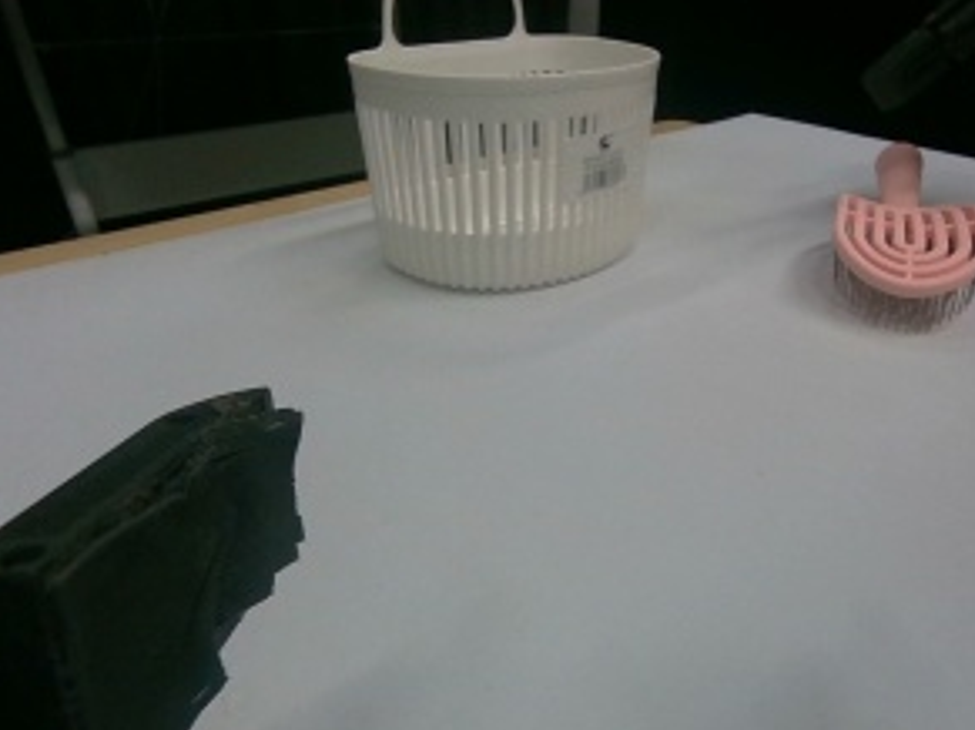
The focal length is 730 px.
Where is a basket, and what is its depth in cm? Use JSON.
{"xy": [507, 118], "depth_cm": 31.3}
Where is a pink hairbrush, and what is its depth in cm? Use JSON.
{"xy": [909, 249], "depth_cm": 34.4}
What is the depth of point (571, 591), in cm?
20.1
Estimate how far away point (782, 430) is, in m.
0.27
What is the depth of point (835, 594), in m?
0.20
